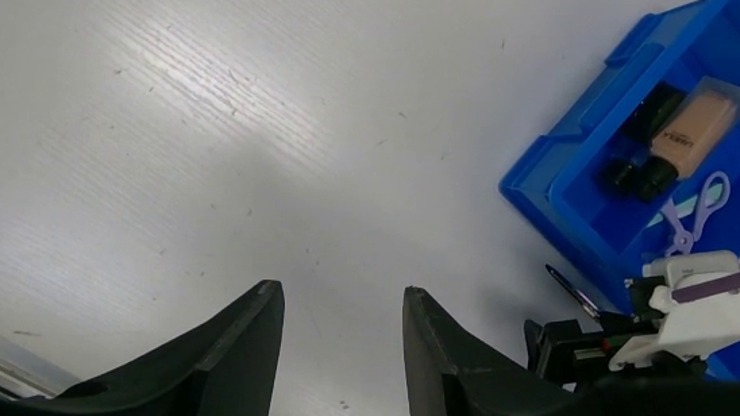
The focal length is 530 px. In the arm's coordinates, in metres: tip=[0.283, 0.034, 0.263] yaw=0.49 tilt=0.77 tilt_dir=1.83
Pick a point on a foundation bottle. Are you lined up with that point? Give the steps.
Foundation bottle: pixel (697, 130)
Spot straight below the gripper: (278, 213)
Offset right in the picture ≈ 0.285 m
Offset up in the picture ≈ 0.063 m
Picture right, in the arm's axes = (cos(yaw), sin(yaw)) = (cos(0.49), sin(0.49)) = (0.882, 0.471)
Picture up, in the arm's axes = (-sin(yaw), cos(yaw)) = (-0.471, 0.882)
Move = offset right * picture right + offset up * picture up = 0.285 * (0.882, 0.471) + 0.063 * (-0.471, 0.882) = (0.222, 0.190) m
Target = tip + move = (0.283, 0.034) + (0.222, 0.190) = (0.505, 0.224) m
Length of the move = sqrt(0.222^2 + 0.190^2) = 0.292 m
Lined up (within 0.02 m)? 0.292 >= 0.02, so no
